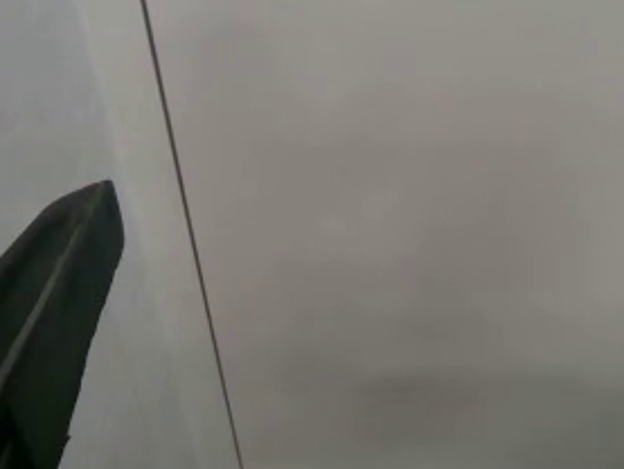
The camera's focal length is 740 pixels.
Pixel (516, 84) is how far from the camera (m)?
approximately 0.398 metres
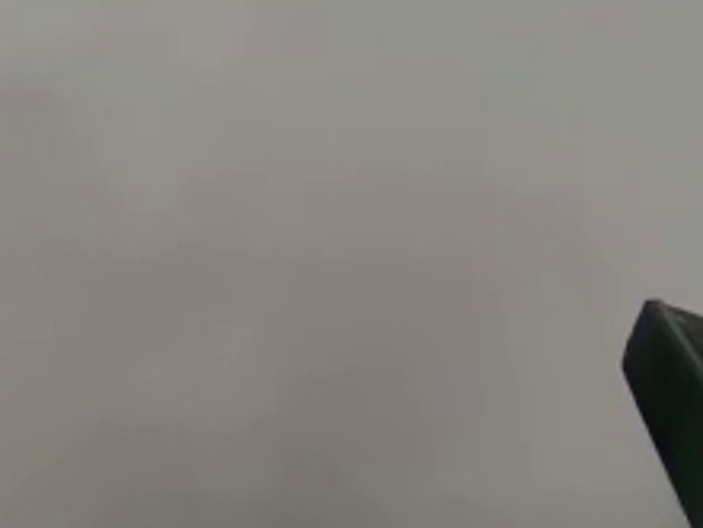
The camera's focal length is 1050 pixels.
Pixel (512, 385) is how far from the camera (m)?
approximately 0.499 metres
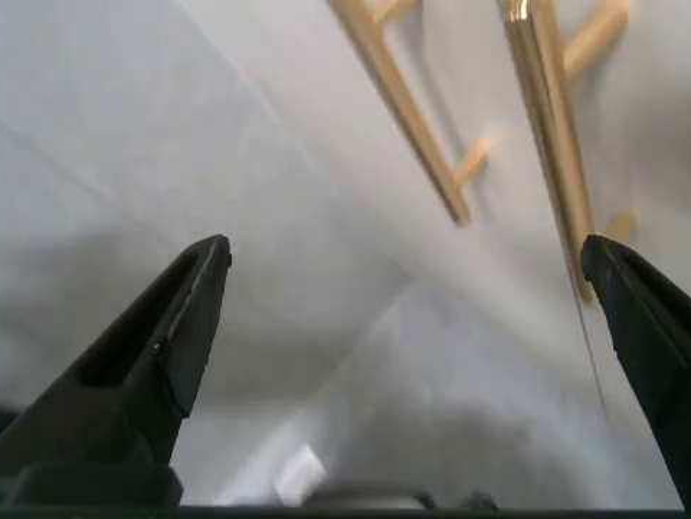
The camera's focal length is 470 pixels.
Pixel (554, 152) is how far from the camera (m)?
approximately 0.120 metres
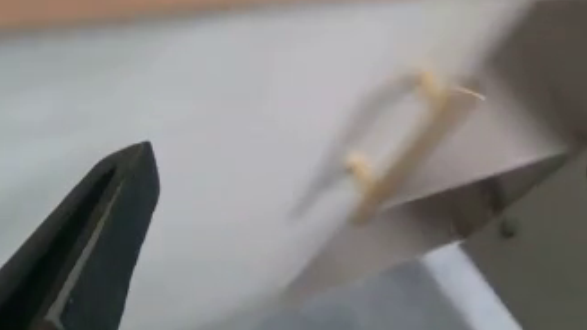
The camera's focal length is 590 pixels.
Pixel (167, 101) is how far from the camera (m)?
approximately 0.234 metres
